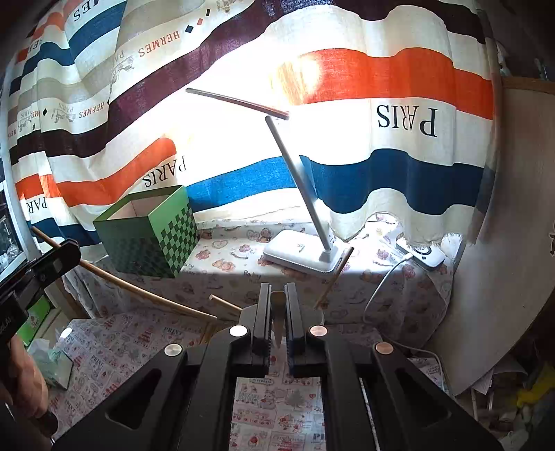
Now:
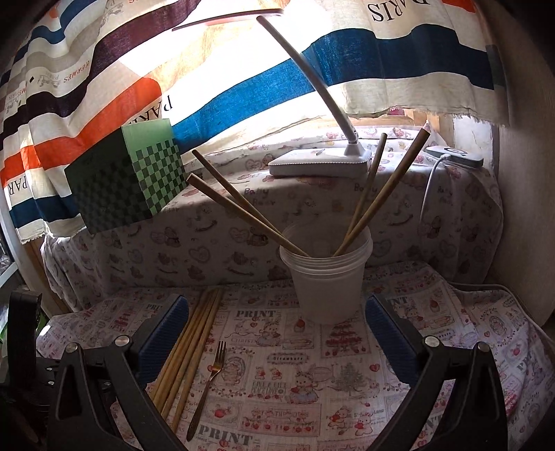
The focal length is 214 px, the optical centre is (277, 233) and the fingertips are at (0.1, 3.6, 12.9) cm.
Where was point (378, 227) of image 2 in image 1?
[338, 303]
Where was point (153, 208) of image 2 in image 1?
[175, 271]
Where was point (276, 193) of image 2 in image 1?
[266, 278]
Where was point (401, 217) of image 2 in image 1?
[356, 300]
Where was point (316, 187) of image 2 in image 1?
[294, 279]
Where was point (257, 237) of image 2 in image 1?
[250, 300]
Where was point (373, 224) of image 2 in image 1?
[334, 301]
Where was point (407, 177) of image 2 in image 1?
[365, 275]
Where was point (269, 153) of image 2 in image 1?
[266, 227]
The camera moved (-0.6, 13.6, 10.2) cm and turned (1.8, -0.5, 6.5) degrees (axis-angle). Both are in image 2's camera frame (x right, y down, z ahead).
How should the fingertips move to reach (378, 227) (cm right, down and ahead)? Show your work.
Same point in image 1: (338, 303)
Lens distortion: too large to triangulate
Depth by eye ≈ 26.5 cm
Right of the camera ≈ 13.7 cm
Down from the camera ≈ -0.9 cm
Offset = (right, down, depth) − fingertips = (13.7, -0.9, 26.5) − (0.1, 3.6, 12.9) = (13.6, -4.5, 13.6) cm
Between the fingers? no
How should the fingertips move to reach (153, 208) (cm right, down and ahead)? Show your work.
Same point in image 1: (175, 271)
Lens distortion: too large to triangulate
Depth by eye ≈ 25.6 cm
Right of the camera ≈ -16.9 cm
Down from the camera ≈ -3.5 cm
Offset = (right, down, depth) − fingertips = (-16.9, -3.5, 25.6) − (0.1, 3.6, 12.9) = (-17.0, -7.1, 12.7) cm
Between the fingers? no
